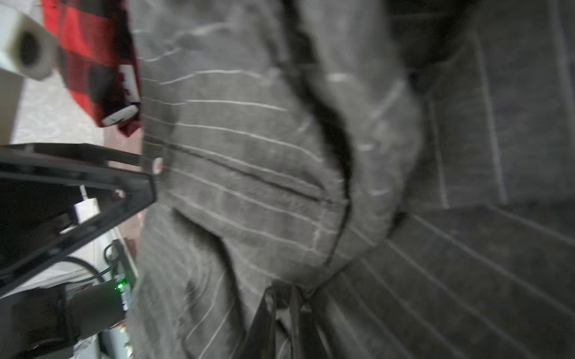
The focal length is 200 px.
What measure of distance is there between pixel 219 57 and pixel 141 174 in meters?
0.07

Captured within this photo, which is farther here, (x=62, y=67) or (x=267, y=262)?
(x=62, y=67)

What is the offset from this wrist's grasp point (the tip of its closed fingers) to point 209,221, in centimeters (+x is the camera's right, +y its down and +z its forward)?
(-3.7, -3.0, 1.5)

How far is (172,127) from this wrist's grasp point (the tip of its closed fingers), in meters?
0.11

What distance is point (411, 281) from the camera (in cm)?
6.5

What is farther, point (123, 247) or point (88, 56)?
point (123, 247)

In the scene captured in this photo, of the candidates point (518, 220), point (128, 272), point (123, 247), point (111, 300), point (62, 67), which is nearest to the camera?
point (518, 220)

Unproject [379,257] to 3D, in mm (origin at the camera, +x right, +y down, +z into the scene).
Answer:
(36, 26, 74)

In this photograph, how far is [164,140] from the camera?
136 millimetres

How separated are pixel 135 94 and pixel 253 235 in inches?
9.07

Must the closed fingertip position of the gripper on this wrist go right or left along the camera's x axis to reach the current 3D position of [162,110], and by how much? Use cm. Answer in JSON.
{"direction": "left", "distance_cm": 7.3}

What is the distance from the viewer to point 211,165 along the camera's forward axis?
0.10 meters

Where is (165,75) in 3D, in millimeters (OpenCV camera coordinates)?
(-63, -54, 110)

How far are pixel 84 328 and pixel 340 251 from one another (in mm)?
379

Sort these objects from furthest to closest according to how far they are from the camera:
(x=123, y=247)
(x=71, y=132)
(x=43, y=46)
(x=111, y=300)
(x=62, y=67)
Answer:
(x=71, y=132) > (x=123, y=247) > (x=111, y=300) > (x=62, y=67) > (x=43, y=46)

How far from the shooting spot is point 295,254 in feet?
0.28

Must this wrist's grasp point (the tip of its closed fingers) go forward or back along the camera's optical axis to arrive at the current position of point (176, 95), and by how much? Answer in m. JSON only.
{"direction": "forward", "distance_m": 0.018}

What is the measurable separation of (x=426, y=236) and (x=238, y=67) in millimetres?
84

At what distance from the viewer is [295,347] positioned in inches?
2.49

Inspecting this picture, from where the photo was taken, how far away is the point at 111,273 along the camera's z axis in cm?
38.2

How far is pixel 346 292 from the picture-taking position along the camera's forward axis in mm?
80

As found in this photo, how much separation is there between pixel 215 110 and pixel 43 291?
35.9cm

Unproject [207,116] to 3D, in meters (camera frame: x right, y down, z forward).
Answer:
(-0.036, -0.030, 0.100)

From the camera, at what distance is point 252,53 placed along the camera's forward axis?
65 millimetres

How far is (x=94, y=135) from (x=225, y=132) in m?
0.55

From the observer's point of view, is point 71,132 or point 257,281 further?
point 71,132

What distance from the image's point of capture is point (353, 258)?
0.08m
